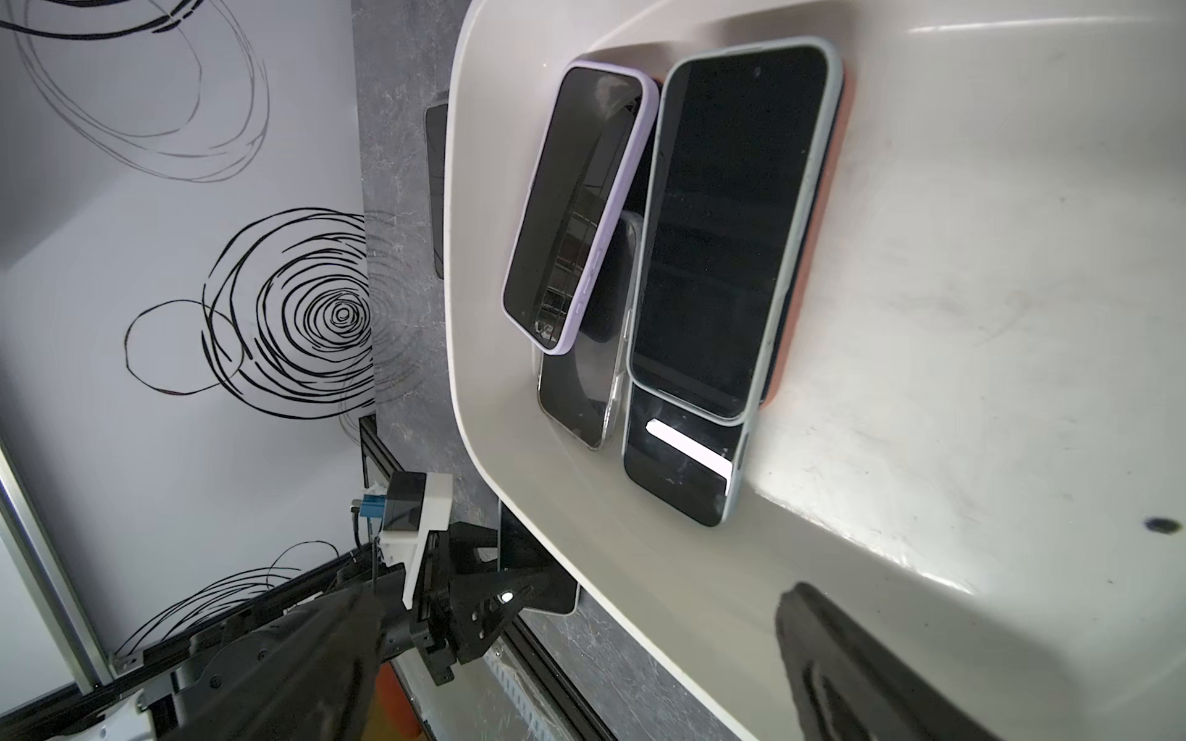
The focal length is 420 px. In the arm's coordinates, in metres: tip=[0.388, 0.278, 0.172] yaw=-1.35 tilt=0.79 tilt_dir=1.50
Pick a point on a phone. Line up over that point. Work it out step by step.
Phone: at (607, 99)
Spot straight below the gripper: (809, 419)
Offset right in the image ≈ -0.110 m
Offset up in the image ≈ 0.148 m
Image right, in the arm's axes = (cos(yaw), sin(yaw)) = (cos(-1.35), sin(-1.35)) = (0.219, -0.976)
Image up, in the arm's axes = (-sin(yaw), cos(yaw)) = (0.976, 0.219)
Move = offset right × image right + offset up × image up = -0.110 × (0.219, -0.976) + 0.148 × (0.976, 0.219) = (0.120, 0.140) m
Goal = tip + move = (0.388, 0.278) + (0.120, 0.140) = (0.508, 0.418) m
Distance to move = √(0.120² + 0.140²) = 0.184 m
Lined up to begin with (within 0.02 m)? 0.184 ≥ 0.02, so no
